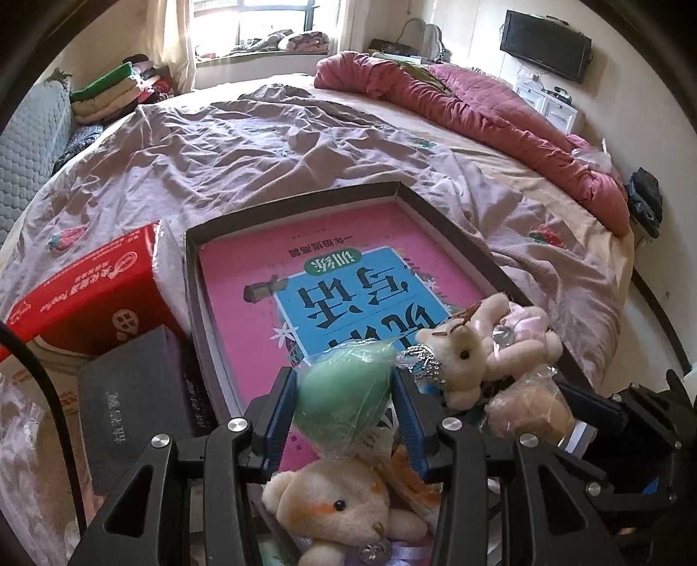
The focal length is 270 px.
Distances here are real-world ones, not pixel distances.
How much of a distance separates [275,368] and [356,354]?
7.0 cm

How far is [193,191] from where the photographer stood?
284mm

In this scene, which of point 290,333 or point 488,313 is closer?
point 488,313

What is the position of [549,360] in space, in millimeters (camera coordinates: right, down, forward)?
(116, 32, 117)

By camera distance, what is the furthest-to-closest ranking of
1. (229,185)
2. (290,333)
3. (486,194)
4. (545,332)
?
(486,194)
(229,185)
(290,333)
(545,332)

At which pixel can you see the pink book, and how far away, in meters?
(340, 279), 0.211 meters

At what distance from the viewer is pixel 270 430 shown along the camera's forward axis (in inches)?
3.00

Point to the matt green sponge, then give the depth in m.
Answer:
[344, 401], 0.104 m

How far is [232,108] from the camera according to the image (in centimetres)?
53.6

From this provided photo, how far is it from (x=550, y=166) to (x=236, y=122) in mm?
790

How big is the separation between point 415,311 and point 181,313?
161 millimetres

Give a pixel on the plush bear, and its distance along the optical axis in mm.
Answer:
(475, 353), 131 mm

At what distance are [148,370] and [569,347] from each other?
32.5cm

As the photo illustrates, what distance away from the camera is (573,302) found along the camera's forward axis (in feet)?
0.762

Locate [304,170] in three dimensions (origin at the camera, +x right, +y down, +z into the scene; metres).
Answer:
(-0.050, -0.162, 0.292)

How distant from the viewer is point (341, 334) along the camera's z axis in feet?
0.594

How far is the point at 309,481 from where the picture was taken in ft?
0.322

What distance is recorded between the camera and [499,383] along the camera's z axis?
0.125 m

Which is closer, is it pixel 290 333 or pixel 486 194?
pixel 290 333

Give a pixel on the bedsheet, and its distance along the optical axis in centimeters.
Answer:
(270, 144), 39.9 centimeters

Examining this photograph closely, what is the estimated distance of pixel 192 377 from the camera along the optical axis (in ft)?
0.393
